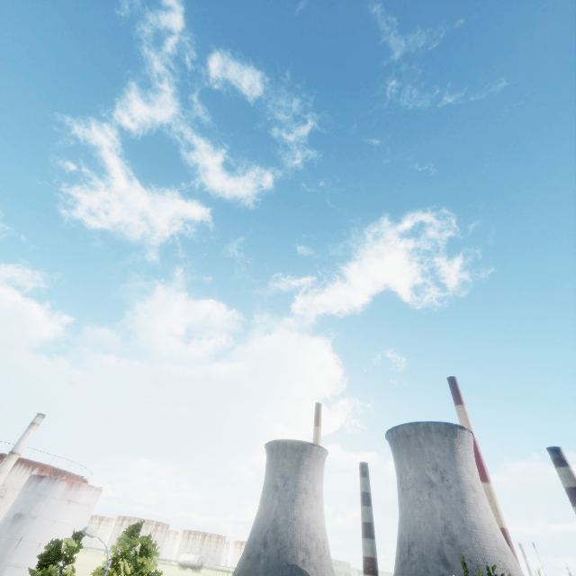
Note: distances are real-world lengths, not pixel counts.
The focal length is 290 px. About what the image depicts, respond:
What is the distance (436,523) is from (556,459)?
33.1 m

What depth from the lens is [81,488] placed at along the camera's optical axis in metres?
53.0

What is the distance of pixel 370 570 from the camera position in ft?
257

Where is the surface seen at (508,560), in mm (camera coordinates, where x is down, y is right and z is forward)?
(58196, 47038, 61562)

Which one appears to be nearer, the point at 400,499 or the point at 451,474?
the point at 451,474

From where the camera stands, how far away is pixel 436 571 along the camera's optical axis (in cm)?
6053

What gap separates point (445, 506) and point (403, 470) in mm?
12655

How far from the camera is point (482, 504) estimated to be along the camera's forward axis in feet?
228

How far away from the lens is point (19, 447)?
161 feet

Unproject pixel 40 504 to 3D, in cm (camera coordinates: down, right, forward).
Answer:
(3690, -4227, 4909)

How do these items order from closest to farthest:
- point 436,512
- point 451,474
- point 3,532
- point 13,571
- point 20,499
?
point 13,571, point 3,532, point 20,499, point 436,512, point 451,474

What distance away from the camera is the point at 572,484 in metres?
65.1

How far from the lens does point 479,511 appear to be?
67750 millimetres

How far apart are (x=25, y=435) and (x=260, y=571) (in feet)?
234

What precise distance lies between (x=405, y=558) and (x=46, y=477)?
7767cm

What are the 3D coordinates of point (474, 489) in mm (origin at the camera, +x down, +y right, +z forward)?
(49982, 46404, 71562)

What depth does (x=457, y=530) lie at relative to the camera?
64438mm

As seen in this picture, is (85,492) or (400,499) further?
(400,499)

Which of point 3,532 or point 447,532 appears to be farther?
point 447,532

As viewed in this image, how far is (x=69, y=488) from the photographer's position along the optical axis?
5184 cm

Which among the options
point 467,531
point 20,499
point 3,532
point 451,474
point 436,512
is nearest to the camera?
point 3,532

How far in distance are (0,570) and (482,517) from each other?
92.5 meters

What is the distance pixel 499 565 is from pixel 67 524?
276ft
